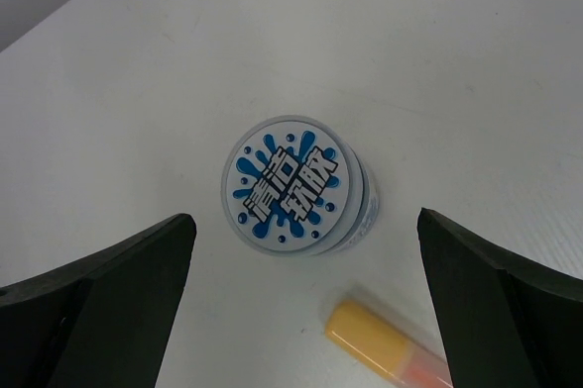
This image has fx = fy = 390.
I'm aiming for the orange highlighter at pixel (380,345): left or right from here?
Pretty sure it's right.

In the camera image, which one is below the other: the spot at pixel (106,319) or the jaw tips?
The spot at pixel (106,319) appears below the jaw tips in the camera image.

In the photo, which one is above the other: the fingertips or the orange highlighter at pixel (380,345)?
The fingertips appear above the orange highlighter at pixel (380,345) in the photo.

